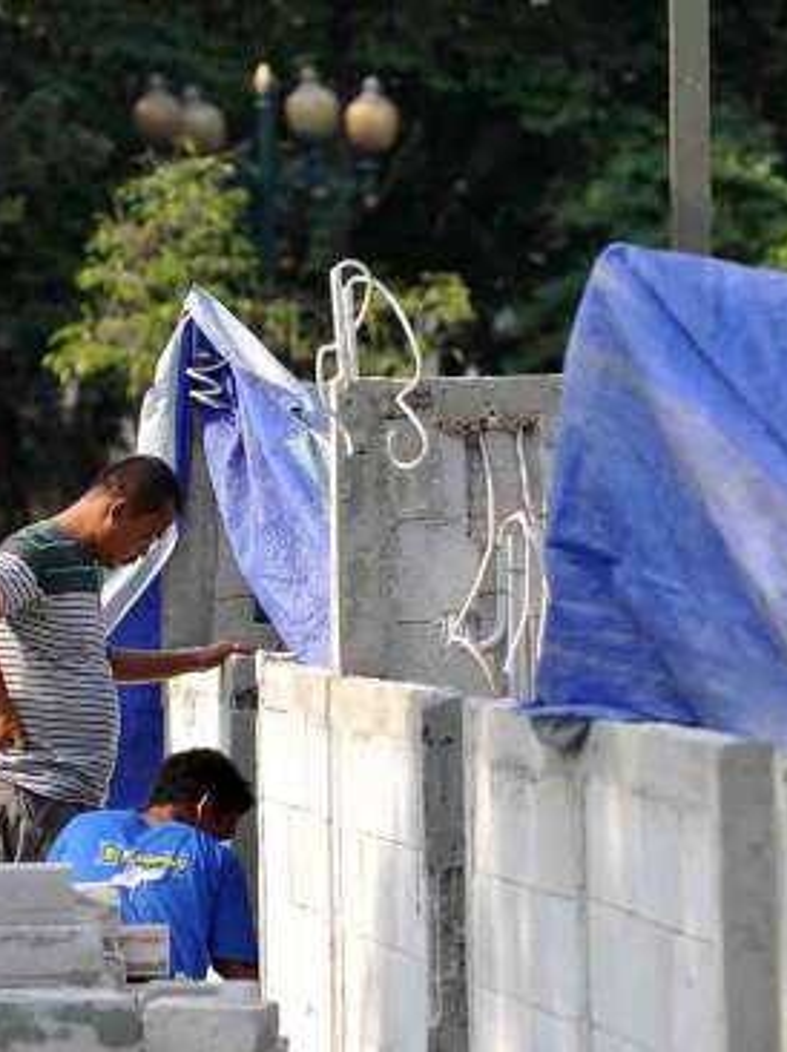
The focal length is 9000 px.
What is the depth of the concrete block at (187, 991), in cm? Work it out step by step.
Edge pixels: (135, 993), (260, 988)
Real size ≈ 24.1 cm
Size in pixels = √((260 − 135)² + (993 − 988)²) = 125 px
Depth = focal length × real size ÷ size in pixels = 9000 × 24.1 ÷ 125 = 1735.2 cm
